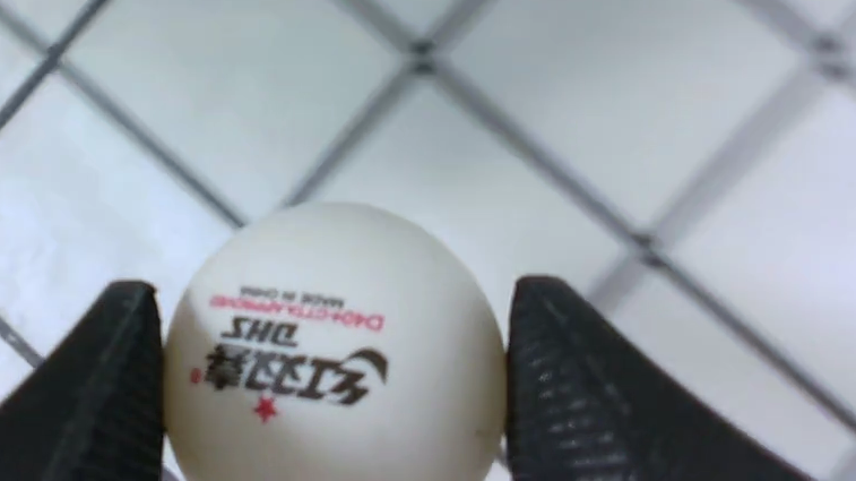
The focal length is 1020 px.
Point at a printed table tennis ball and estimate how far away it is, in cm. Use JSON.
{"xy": [335, 341], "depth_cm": 10.5}
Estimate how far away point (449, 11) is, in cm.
15.7
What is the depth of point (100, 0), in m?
0.162
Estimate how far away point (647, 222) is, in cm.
15.5
